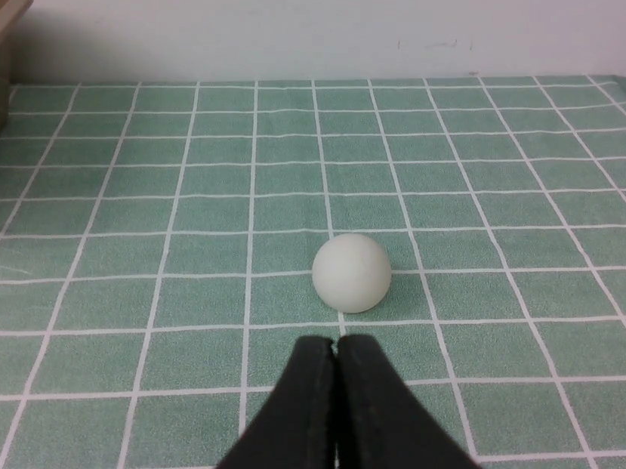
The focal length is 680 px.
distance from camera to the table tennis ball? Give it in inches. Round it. 13 inches
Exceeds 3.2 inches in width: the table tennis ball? No
